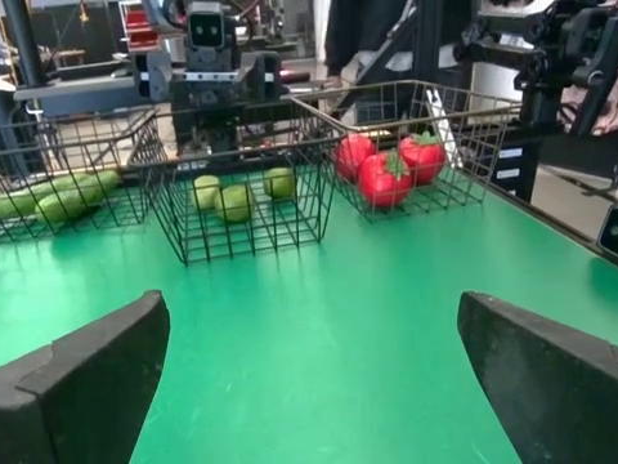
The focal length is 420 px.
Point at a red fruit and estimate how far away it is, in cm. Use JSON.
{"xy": [385, 179], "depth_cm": 53.4}
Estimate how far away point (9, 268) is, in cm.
49.1
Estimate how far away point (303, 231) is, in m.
0.51
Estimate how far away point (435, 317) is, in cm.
34.1
